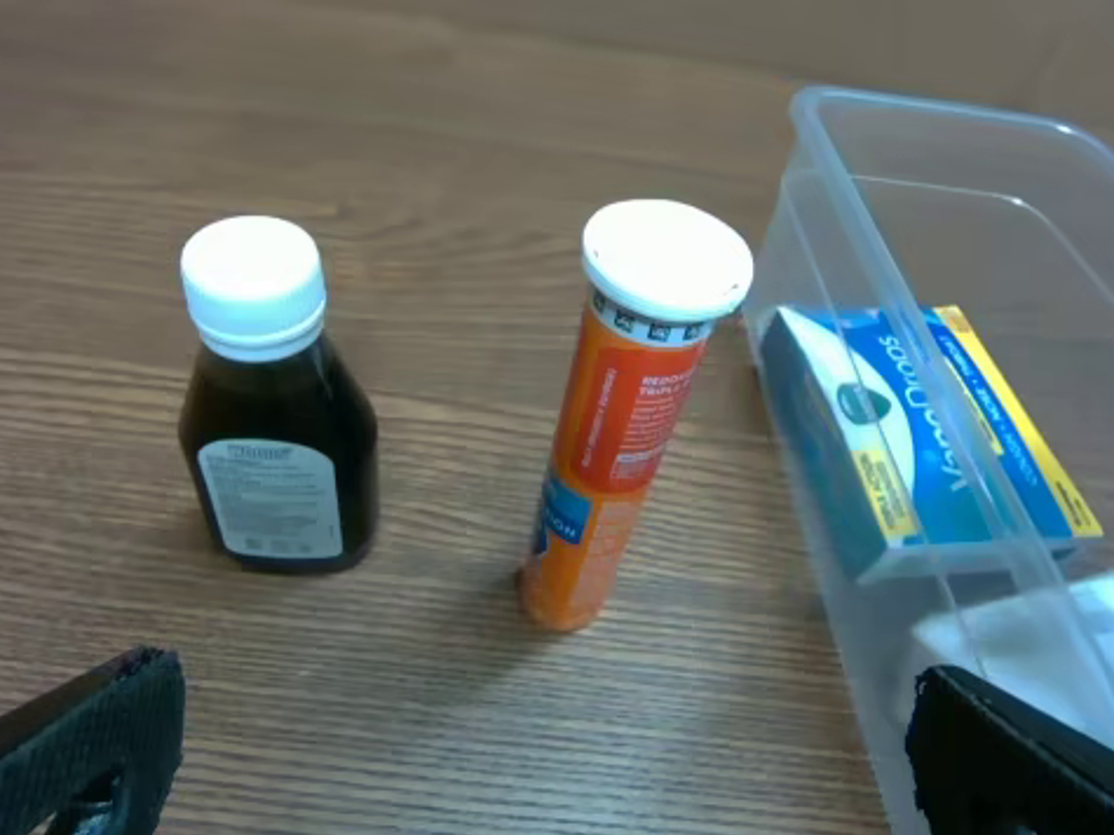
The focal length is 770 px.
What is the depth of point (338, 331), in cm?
31.3
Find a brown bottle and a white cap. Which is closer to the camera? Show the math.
Brown bottle: at (277, 418), depth ~ 18.6 cm
White cap: at (252, 266), depth ~ 16.5 cm
Compare the depths: 16.5 < 18.6
Closer to the camera: white cap
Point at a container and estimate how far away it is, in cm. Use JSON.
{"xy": [960, 207], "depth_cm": 34.1}
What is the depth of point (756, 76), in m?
0.55
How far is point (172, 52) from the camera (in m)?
0.45
